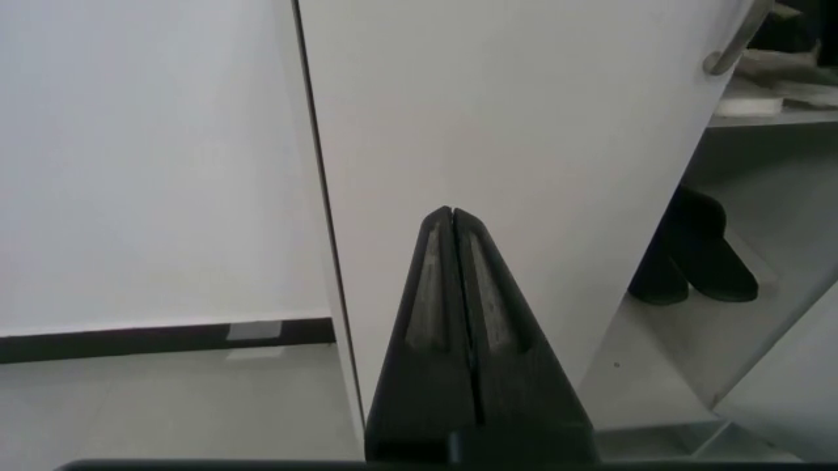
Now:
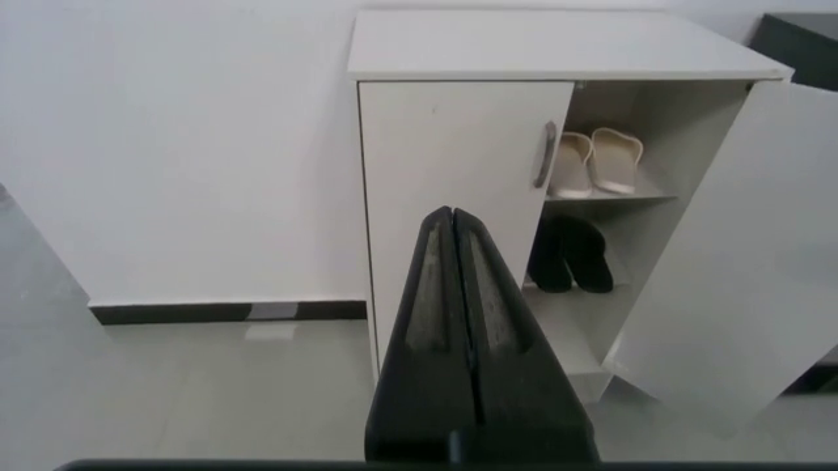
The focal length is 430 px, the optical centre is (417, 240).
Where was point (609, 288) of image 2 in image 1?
[752, 292]
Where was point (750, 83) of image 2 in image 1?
out of view
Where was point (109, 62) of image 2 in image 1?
out of view
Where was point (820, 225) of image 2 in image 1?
out of view
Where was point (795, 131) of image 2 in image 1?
out of view
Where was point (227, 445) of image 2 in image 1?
out of view
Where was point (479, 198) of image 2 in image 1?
[579, 126]
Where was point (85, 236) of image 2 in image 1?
out of view
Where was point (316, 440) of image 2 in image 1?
out of view
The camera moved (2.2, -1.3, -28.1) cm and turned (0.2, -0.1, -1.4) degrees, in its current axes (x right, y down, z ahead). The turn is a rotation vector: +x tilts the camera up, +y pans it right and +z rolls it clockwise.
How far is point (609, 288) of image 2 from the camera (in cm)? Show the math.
Same point in image 1: (752, 292)
Lens distortion: small
Without the rotation = (752, 292) rotated by (-0.2, 0.1, 1.4) degrees = (752, 302)
Disparity in x = 752 - 609 = 143 px
Pixels from centre = 752 - 417 = 335 px
Depth = (focal length * move right - pixels from centre * move ahead) / disparity = (430 * 2.2 - 335 * (-28.1)) / 143 = (946 - (-9413.5)) / 143 = 10359.5 / 143 = 72.4 cm
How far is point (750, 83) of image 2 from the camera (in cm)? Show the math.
Same point in image 1: out of view, so can't triangulate
Depth by eye ~ 47.7 cm
